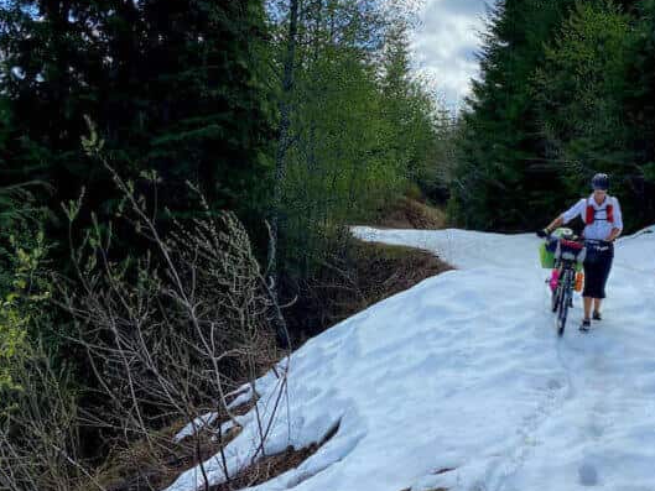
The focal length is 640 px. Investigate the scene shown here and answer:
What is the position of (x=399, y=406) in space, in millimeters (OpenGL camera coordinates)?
(776, -1681, -6752)

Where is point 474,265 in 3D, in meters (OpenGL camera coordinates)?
(4.09, -0.53, -17.30)

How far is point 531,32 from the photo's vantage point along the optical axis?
25.0m

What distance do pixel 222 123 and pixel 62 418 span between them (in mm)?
8332

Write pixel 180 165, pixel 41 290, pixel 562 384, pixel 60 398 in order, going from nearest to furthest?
pixel 562 384
pixel 60 398
pixel 41 290
pixel 180 165

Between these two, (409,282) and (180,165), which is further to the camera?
(409,282)

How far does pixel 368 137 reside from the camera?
18.0 meters

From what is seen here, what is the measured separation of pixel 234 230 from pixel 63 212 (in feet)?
30.4

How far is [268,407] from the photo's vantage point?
8680 millimetres

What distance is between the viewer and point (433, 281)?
10263 millimetres

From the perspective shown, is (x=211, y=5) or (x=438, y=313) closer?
(x=438, y=313)

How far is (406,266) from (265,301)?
11.9 metres

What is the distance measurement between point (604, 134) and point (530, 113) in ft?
15.5

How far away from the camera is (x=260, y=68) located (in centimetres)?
1523

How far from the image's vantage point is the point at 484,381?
21.4 feet

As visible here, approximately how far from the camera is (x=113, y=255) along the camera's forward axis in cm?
1442

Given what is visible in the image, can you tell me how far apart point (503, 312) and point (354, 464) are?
3.45 meters

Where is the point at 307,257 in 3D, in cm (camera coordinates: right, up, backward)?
(-47, -31, -1760)

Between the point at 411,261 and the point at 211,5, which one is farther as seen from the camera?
the point at 411,261

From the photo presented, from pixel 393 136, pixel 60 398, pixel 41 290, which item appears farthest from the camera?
pixel 393 136

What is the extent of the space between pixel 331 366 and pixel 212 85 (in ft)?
27.4

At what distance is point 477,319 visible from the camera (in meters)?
8.33

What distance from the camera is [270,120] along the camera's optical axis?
1556 centimetres
